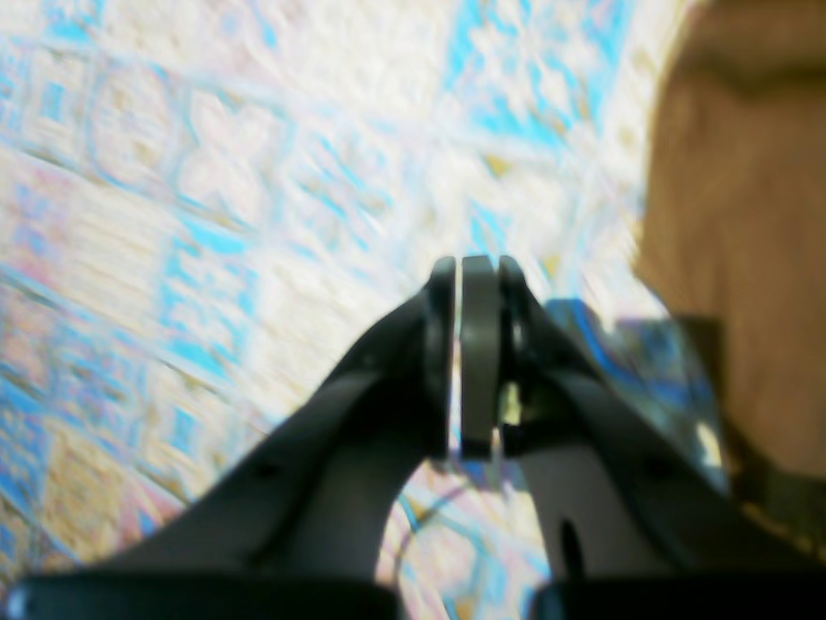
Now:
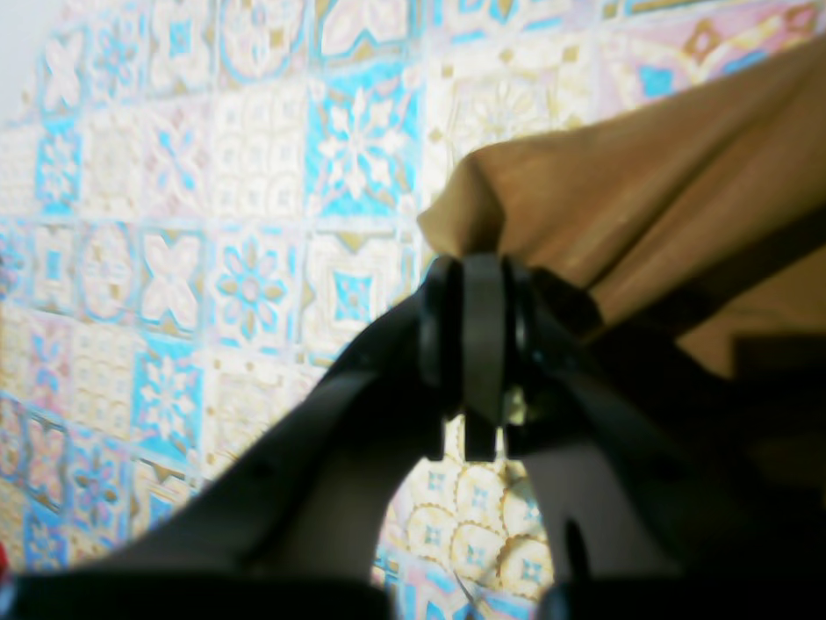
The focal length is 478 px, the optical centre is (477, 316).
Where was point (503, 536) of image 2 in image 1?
hidden
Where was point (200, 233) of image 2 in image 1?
[277, 106]
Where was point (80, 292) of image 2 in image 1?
[88, 143]
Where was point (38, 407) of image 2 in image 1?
[14, 270]
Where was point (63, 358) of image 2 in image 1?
[56, 219]
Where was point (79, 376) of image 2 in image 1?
[77, 245]
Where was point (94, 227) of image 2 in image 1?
[118, 64]
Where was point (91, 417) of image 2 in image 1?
[91, 297]
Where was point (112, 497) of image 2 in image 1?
[119, 397]
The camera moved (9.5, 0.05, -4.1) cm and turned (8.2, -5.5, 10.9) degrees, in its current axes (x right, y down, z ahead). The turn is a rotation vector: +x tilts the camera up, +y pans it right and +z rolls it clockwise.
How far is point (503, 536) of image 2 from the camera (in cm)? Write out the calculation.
Same point in image 1: hidden, so can't triangulate
Depth ≈ 23.3 cm
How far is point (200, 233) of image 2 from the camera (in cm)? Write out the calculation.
Same point in image 1: (277, 106)
Lens distortion: small
Without the rotation = (277, 106) rotated by (-8.2, 5.5, -10.9) degrees = (310, 222)
Parallax in x = 310 − 200 = 110 px
Pixels from centre = 310 − 477 = -167 px
Depth = (focal length × move right − pixels from centre × move ahead) ÷ parallax = (478 × 9.5 − (-167) × (-4.1)) ÷ 110 = (4541 − 684.7) ÷ 110 = 3856.3 ÷ 110 = 35.1 cm
